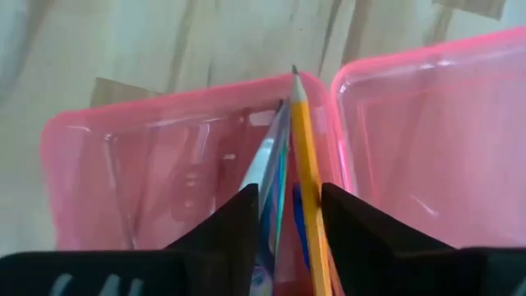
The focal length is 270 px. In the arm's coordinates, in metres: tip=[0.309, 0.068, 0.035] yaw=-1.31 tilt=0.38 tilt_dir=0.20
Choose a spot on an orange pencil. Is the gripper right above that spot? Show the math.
Orange pencil: at (306, 173)
Where the gripper would land: (294, 193)
Error right in the picture ≈ 0.004 m
Error up in the picture ≈ 0.008 m
Picture right, in the arm's axes = (cos(yaw), sin(yaw)) = (cos(-1.31), sin(-1.31)) = (0.258, -0.966)
Picture up, in the arm's axes = (-sin(yaw), cos(yaw)) = (0.966, 0.258)
Move = error right × picture right + error up × picture up = 0.004 × (0.258, -0.966) + 0.008 × (0.966, 0.258) = (0.009, -0.002) m
Target = tip + move = (0.309, 0.068) + (0.009, -0.002) = (0.318, 0.066) m
Distance to move = √(0.009² + (-0.002)²) = 0.009 m
Lined up (within 0.02 m)? 0.009 < 0.02, so yes
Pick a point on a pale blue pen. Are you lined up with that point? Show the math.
Pale blue pen: at (269, 168)
Where the gripper would land: (294, 193)
Error right in the picture ≈ -0.009 m
Error up in the picture ≈ 0.010 m
Picture right, in the arm's axes = (cos(yaw), sin(yaw)) = (cos(-1.31), sin(-1.31)) = (0.258, -0.966)
Picture up, in the arm's axes = (-sin(yaw), cos(yaw)) = (0.966, 0.258)
Move = error right × picture right + error up × picture up = -0.009 × (0.258, -0.966) + 0.010 × (0.966, 0.258) = (0.007, 0.011) m
Target = tip + move = (0.309, 0.068) + (0.007, 0.011) = (0.316, 0.079) m
Distance to move = √(0.007² + 0.011²) = 0.013 m
Lined up (within 0.02 m)? 0.013 < 0.02, so yes
